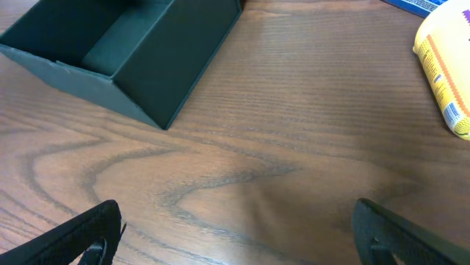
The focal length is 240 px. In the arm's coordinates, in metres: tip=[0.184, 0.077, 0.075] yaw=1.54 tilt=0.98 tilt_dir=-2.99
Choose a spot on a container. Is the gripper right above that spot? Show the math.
Container: at (441, 48)
Going straight down, the gripper lands at: (264, 241)
Error right in the picture: about 0.135 m
Error up in the picture: about 0.115 m
Picture right, in the arm's axes = (cos(yaw), sin(yaw)) = (cos(1.54), sin(1.54)) = (0.031, 1.000)
Picture up, in the arm's axes = (-sin(yaw), cos(yaw)) = (-1.000, 0.031)
Move = error right * picture right + error up * picture up = 0.135 * (0.031, 1.000) + 0.115 * (-1.000, 0.031) = (-0.111, 0.139) m
Goal = tip + move = (0.184, 0.077) + (-0.111, 0.139) = (0.073, 0.216) m
Length of the move = sqrt((-0.111)^2 + 0.139^2) = 0.178 m
Lined up (within 0.02 m)? 0.178 >= 0.02, so no
